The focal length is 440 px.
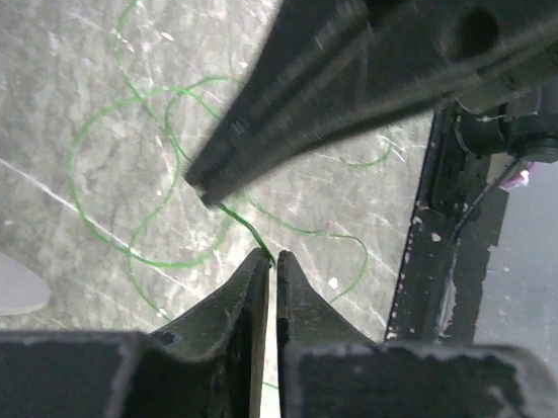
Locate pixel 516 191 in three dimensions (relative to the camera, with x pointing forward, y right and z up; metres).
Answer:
(0.510, 0.283, 0.021)

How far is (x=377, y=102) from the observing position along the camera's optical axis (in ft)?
0.275

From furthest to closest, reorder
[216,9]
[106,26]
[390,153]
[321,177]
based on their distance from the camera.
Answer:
[390,153]
[321,177]
[216,9]
[106,26]

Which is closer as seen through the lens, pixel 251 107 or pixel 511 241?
pixel 251 107

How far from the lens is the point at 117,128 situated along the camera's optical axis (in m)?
0.348

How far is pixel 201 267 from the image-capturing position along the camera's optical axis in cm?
37.3

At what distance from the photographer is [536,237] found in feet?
1.716

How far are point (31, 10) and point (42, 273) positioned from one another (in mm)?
195

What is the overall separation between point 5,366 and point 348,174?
0.405 m

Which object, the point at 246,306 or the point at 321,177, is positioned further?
the point at 321,177

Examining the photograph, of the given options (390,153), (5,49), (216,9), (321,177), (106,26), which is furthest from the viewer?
(390,153)

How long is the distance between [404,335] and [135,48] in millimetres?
372

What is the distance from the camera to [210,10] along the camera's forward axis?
0.374 m

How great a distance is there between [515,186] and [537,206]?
0.146 ft

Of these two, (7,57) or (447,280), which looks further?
(447,280)

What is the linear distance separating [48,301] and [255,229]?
170 mm

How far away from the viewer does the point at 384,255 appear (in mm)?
442

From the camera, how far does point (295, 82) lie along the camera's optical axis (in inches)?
3.54

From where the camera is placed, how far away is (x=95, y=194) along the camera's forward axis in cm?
34.2

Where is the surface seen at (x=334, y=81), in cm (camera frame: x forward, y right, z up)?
(8.6, 1.1, 2.5)

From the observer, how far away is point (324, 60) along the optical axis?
0.085m

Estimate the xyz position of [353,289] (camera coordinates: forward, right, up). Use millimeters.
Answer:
(430, 74, -80)

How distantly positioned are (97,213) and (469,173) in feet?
1.228
